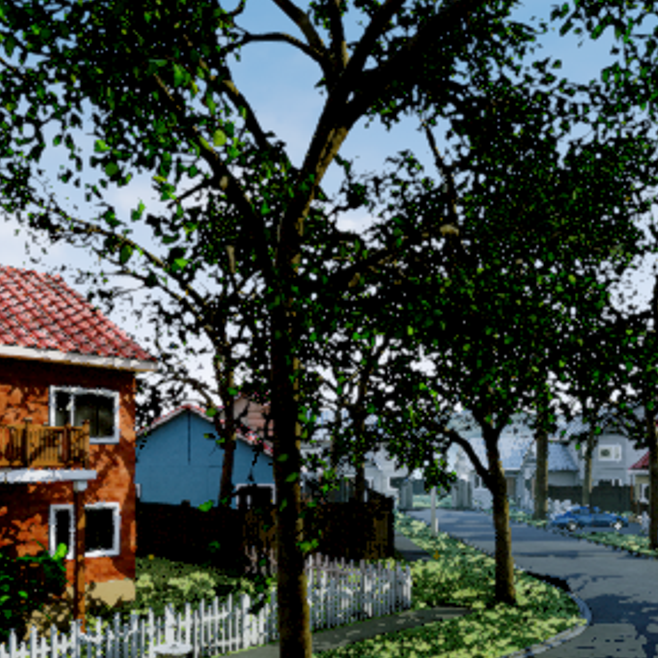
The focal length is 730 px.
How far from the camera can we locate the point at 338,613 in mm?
17209

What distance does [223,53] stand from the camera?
39.3 feet

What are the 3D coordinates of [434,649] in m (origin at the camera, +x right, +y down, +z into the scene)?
(2.31, 7.04, 15.07)

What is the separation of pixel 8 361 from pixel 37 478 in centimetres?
415

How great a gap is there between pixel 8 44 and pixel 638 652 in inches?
633

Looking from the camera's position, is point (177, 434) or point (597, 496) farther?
point (597, 496)

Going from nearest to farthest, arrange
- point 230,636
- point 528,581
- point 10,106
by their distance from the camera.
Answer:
1. point 10,106
2. point 230,636
3. point 528,581

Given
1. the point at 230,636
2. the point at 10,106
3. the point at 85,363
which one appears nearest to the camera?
the point at 10,106

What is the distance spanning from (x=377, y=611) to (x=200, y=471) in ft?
65.7

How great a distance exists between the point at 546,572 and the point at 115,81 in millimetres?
23310

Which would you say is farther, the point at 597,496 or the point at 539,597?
the point at 597,496

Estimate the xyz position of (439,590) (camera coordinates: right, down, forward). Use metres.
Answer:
(3.45, 8.24, 21.94)

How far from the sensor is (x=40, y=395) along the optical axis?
1813 centimetres

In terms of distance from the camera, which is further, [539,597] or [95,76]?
[539,597]

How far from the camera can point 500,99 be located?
1210 centimetres

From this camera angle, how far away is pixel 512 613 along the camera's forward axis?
18.9m

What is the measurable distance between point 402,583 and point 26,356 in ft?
37.7

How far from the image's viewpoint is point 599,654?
49.6 feet

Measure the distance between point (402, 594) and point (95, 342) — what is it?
10.8 meters

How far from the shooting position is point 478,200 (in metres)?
13.2

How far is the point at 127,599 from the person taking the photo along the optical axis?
18892mm

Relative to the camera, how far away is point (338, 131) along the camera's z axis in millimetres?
12397

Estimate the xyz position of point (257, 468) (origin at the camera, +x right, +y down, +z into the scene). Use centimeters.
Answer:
(-369, 741, 3714)
